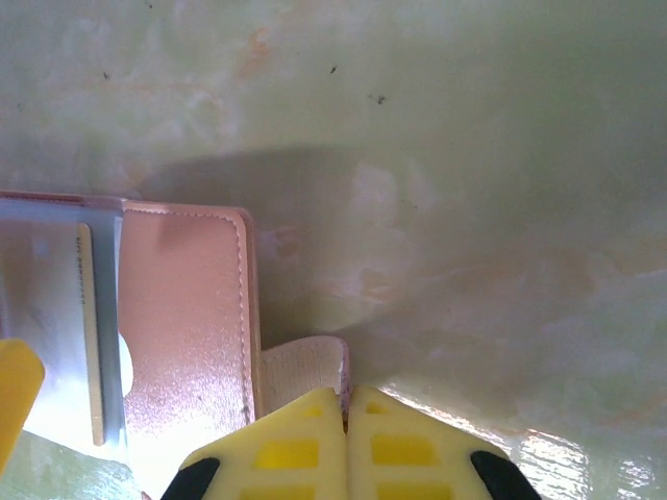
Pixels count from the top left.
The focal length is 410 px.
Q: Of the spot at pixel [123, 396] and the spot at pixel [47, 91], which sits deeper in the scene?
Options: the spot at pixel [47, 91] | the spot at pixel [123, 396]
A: the spot at pixel [47, 91]
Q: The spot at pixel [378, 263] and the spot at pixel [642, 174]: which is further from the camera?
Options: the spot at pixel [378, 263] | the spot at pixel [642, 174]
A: the spot at pixel [378, 263]
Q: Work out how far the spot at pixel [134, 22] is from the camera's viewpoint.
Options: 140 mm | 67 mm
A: 140 mm
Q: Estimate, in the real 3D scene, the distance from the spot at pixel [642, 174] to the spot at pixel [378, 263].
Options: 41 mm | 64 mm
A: 64 mm
